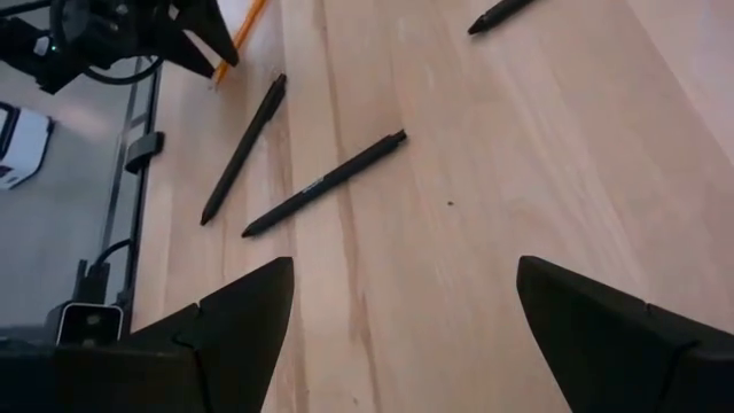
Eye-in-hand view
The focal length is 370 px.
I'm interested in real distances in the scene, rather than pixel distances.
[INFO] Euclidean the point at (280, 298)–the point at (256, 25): 14.2 in
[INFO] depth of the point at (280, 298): 3.7 in
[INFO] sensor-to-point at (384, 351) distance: 8.2 in
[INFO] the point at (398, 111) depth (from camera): 10.0 in
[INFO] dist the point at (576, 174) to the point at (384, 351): 5.5 in
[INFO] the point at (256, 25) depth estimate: 14.7 in
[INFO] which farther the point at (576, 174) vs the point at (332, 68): the point at (332, 68)
